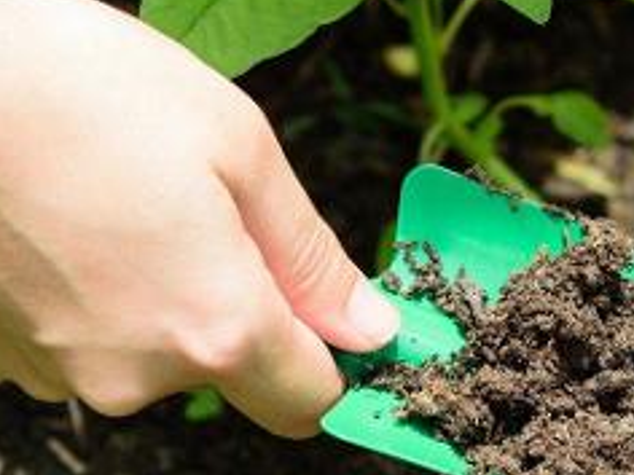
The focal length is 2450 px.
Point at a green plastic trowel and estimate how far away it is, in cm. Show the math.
Position in the image: (431, 331)
Opposite edges: (380, 452), (492, 191)
Apparent size = √((492 − 380)² + (452 − 191)²) = 284 px
True size ≈ 7.0 cm
Depth = focal length × true size / apparent size = 2450 × 7.0 / 284 = 60.4 cm
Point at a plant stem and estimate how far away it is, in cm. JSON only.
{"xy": [441, 87], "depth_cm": 69.8}
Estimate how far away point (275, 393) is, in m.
0.563
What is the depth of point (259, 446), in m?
0.687
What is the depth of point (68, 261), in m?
0.540
